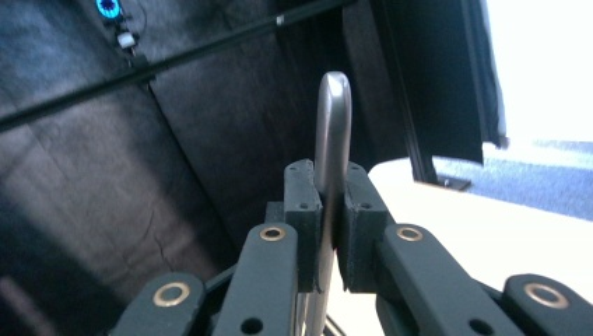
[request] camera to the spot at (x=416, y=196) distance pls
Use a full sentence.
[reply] The picture puts the spot at (x=416, y=196) at a depth of 22.5 in.
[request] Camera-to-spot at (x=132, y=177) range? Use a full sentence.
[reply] The spot at (x=132, y=177) appears at a camera distance of 42.9 in.
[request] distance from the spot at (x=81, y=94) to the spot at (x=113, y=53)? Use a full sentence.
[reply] The spot at (x=113, y=53) lies at a distance from the spot at (x=81, y=94) of about 6.6 in.
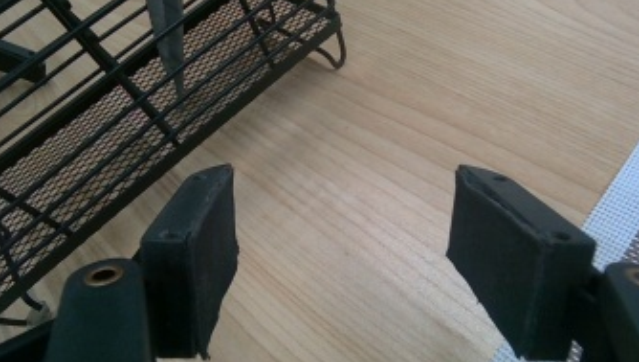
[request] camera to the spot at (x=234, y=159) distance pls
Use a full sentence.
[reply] The picture puts the spot at (x=234, y=159) at a depth of 7.9 in.
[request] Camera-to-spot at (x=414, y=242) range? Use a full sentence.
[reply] The spot at (x=414, y=242) appears at a camera distance of 6.2 in.
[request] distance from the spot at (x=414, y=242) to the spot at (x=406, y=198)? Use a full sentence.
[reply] The spot at (x=406, y=198) lies at a distance from the spot at (x=414, y=242) of about 0.8 in.
